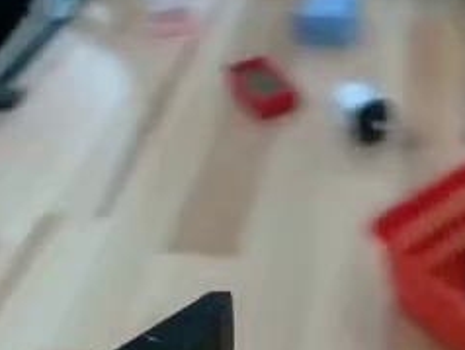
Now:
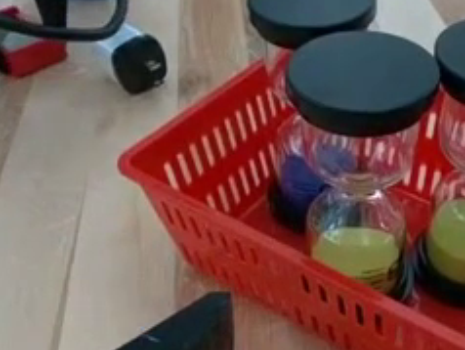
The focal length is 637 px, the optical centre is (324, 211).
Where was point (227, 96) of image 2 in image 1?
[453, 179]
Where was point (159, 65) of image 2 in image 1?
[385, 125]
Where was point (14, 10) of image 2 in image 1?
[264, 59]
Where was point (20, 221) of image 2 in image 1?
[268, 243]
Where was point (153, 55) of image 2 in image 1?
[381, 117]
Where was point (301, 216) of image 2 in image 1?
out of view
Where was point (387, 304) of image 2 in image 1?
out of view
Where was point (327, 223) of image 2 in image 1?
out of view
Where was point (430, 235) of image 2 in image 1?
out of view
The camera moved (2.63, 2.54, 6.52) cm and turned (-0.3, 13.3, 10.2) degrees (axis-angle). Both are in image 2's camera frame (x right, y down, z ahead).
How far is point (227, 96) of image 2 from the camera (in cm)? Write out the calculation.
Same point in image 1: (453, 179)
Lens distortion: small
Corrected for the turn = (453, 179) rotated by (0.3, -13.3, -10.2) degrees = (296, 167)
Parallax in y = 167 − 96 = 71 px
Pixels from centre = 167 − 211 = -44 px
Depth = (focal length × move down − pixels from centre × move ahead) ÷ parallax = (637 × 2.54 − (-44) × 6.52) ÷ 71 = (1617.98 − (-286.88)) ÷ 71 = 1904.86 ÷ 71 = 26.8 cm
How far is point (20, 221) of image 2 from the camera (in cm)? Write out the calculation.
Same point in image 1: (268, 243)
Lens distortion: small
Corrected for the turn = (268, 243) rotated by (0.3, -13.3, -10.2) degrees = (121, 265)
Parallax in x = 121 − 20 = 101 px
Pixels from centre = 121 − 324 = -203 px
Depth = (focal length × move right − pixels from centre × move ahead) ÷ parallax = (637 × 2.63 − (-203) × 6.52) ÷ 101 = (1675.31 − (-1323.56)) ÷ 101 = 2998.87 ÷ 101 = 29.7 cm
